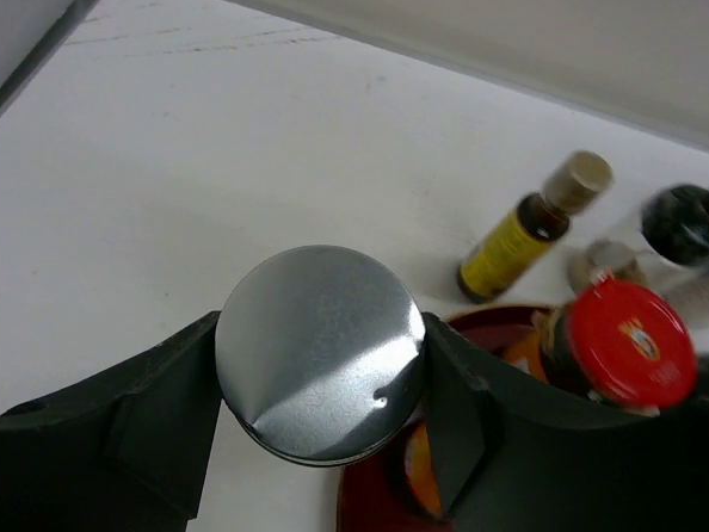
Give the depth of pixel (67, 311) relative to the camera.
roughly 32.4 cm
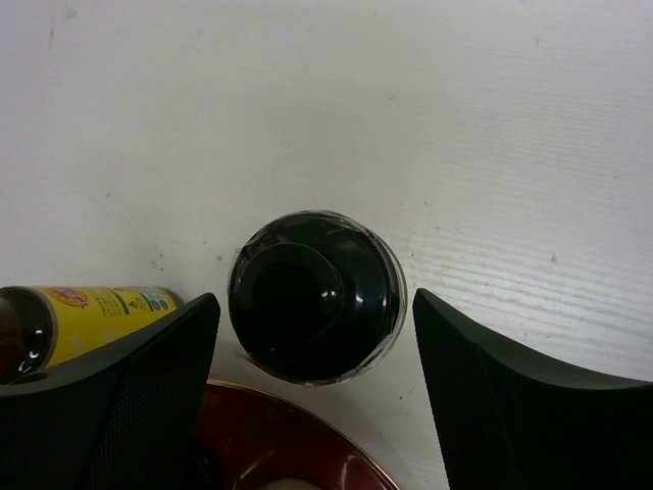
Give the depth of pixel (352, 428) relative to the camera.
roughly 22.4 cm
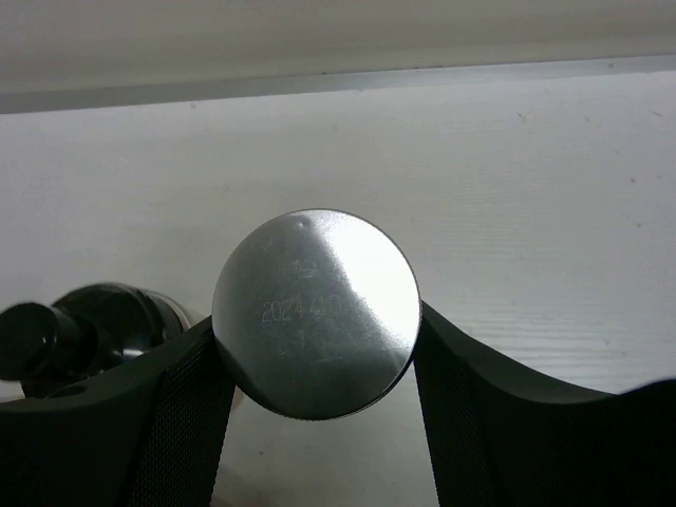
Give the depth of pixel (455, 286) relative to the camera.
roughly 26.1 cm
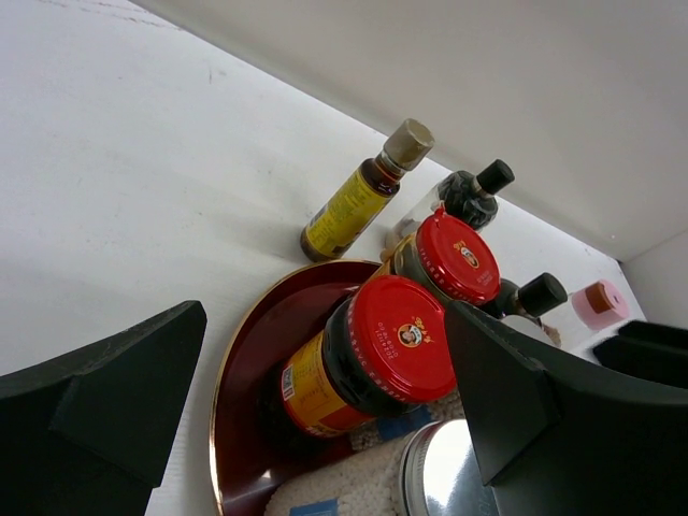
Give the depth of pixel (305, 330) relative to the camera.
roughly 33.9 cm
